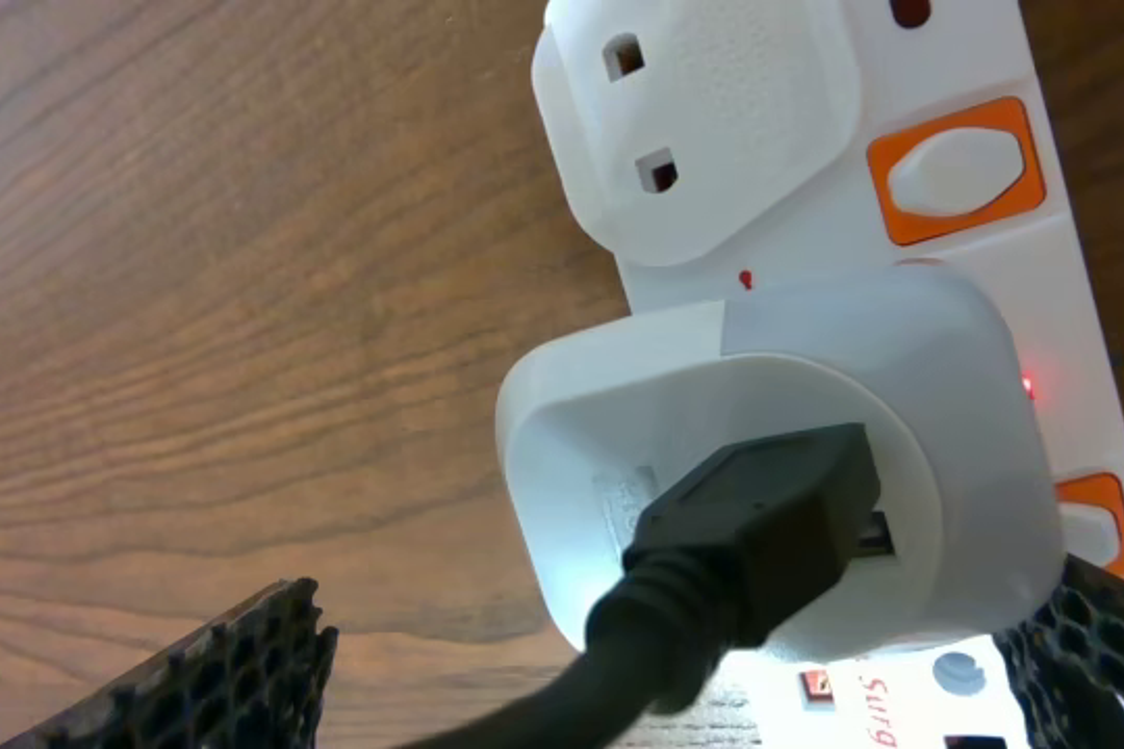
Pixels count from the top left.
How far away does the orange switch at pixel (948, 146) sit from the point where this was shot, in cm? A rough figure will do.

9

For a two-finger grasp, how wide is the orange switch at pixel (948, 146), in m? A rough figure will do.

0.02

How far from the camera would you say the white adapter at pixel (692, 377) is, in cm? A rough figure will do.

7

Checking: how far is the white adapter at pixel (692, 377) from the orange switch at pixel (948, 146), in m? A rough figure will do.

0.05

